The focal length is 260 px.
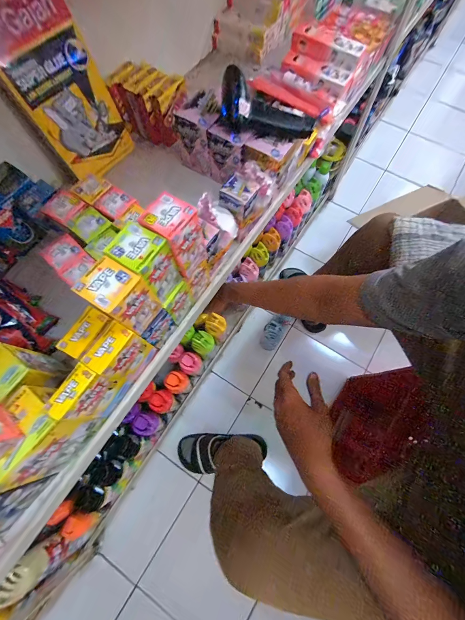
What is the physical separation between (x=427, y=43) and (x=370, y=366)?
164.7cm

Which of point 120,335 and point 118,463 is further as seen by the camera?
point 118,463

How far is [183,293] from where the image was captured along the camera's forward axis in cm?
40.3

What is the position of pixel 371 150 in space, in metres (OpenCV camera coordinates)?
(0.648, -0.737, 1.216)

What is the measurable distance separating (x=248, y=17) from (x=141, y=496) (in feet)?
5.26

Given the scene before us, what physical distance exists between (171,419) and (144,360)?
0.51m

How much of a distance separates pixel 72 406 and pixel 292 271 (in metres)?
0.87

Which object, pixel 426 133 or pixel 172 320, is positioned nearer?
pixel 172 320

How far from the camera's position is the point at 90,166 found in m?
0.55

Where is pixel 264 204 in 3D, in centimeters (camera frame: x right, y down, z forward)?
(5.9, -19.3, 48.2)

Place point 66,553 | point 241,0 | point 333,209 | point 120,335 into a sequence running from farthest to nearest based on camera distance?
1. point 333,209
2. point 241,0
3. point 66,553
4. point 120,335

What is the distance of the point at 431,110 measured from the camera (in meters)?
1.26

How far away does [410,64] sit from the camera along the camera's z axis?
1.28 metres

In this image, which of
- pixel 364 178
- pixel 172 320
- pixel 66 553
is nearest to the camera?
pixel 172 320

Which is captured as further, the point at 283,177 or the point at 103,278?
the point at 283,177

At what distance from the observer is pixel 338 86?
1.776ft

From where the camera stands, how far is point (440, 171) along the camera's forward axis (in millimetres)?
1293

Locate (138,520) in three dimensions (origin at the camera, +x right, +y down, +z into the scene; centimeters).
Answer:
(-35.0, 78.7, 94.9)

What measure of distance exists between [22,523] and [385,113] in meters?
1.83

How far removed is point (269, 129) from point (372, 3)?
600 mm

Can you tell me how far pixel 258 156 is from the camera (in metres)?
0.46

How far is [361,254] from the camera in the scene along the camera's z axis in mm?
568

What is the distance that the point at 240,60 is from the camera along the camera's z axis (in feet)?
2.21
